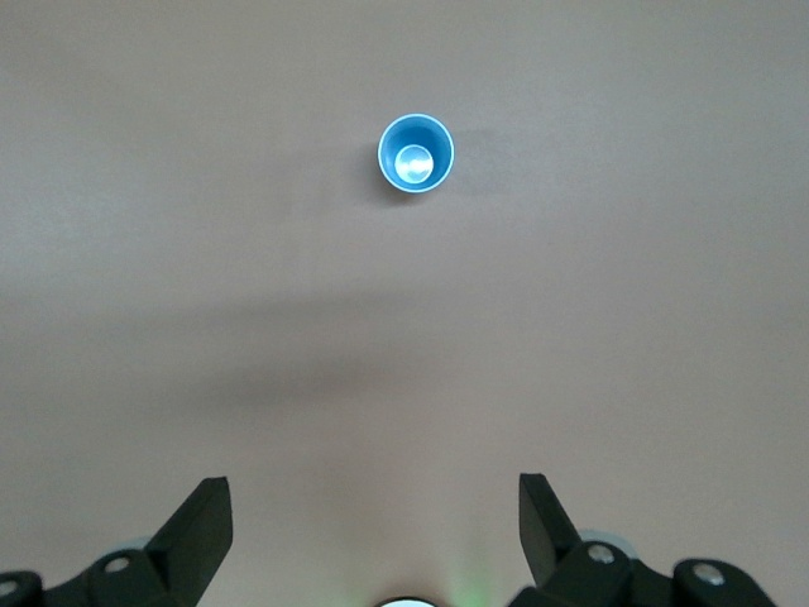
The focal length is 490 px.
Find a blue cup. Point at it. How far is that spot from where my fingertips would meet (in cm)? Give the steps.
Where the fingertips would meet: pixel (375, 483), depth: about 16.4 cm
Blue cup: pixel (417, 151), depth: about 59.5 cm
Ahead = object depth - fingertip depth = 59.5 - 16.4 = 43.1 cm
Right of the fingertips: about 2.3 cm
Down from the fingertips: about -24.8 cm
Straight-line distance = sqrt(ahead^2 + right^2 + down^2) = sqrt(43.1^2 + 2.3^2 + (-24.8)^2) = 49.8 cm
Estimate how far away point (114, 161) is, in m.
0.61
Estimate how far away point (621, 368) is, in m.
0.65
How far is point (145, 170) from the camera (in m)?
0.61
